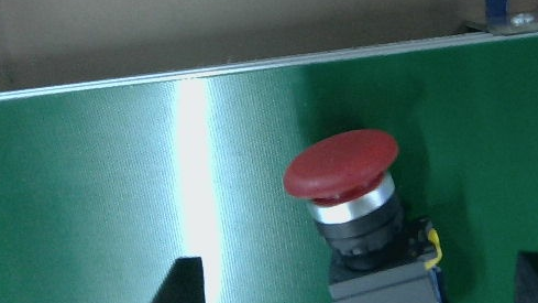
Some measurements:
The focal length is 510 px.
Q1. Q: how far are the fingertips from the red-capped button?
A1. 0.032 m

